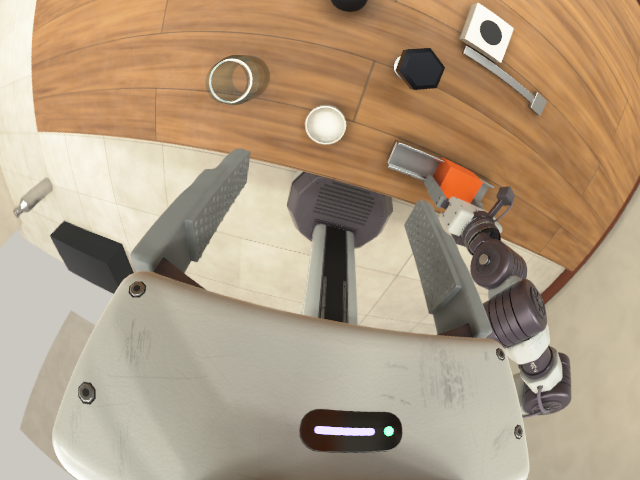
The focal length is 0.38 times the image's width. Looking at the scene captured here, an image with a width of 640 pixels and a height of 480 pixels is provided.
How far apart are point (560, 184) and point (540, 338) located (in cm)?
54.5

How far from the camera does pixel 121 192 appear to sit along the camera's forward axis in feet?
4.768

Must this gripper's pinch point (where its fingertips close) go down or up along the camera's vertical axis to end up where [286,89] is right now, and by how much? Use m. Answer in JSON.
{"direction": "up", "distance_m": 0.253}

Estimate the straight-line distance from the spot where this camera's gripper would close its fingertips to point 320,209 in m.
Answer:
1.036

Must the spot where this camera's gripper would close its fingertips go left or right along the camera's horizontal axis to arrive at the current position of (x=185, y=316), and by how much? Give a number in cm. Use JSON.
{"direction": "left", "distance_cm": 3.4}

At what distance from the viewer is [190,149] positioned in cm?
124.2

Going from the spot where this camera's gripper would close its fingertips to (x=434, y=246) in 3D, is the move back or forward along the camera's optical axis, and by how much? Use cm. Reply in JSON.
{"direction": "back", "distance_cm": 3.0}

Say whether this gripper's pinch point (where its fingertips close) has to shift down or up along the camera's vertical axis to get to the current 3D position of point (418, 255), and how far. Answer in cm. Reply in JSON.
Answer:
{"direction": "down", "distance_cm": 3.9}

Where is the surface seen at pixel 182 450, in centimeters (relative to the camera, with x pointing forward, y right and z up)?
(2.3, -2.1, -3.2)

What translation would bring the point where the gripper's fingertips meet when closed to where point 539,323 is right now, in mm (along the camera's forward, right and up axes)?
(42, 241, -125)

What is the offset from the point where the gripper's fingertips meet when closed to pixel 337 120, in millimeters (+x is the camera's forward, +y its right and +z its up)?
(286, 26, 200)

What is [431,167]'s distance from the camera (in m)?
0.457

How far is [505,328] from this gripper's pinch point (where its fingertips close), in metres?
0.262

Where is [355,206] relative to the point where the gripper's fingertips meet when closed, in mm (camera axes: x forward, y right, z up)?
(1004, 161, 130)

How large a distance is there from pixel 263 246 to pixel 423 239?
164.8 cm

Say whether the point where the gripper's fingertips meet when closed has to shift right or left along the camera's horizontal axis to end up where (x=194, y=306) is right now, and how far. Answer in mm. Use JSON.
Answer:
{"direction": "left", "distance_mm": 33}

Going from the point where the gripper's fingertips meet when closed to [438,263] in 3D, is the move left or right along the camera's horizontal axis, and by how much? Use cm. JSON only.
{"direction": "right", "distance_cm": 4.9}

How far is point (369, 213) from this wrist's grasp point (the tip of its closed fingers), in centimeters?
105.6

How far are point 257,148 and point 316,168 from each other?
0.438 ft

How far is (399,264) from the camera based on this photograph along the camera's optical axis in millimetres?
1732
